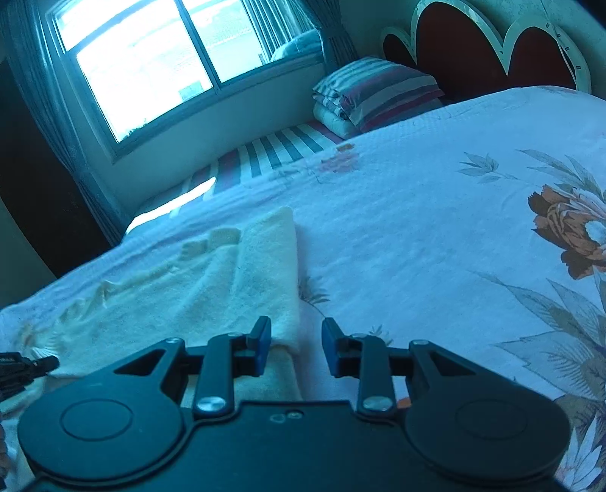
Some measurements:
Is it the case that the surface at (195, 122) is closer to the camera than the surface at (529, 342)? (yes/no)
no
Is it the case that the surface at (428, 63) is closer to the camera than the surface at (365, 183)? (yes/no)
no
Is it the case that the surface at (203, 141) is closer to the camera than the surface at (227, 223)? (yes/no)
no
From the surface at (428, 63), how far is the surface at (365, 183)?
1.494 m
Where along the depth axis is the surface at (158, 44), counting from the camera?
1.339 m
I want to know how far the surface at (195, 122) is from the surface at (158, 44).
0.683 m
Find the distance between the surface at (227, 223) and the surface at (529, 342).
0.336 m
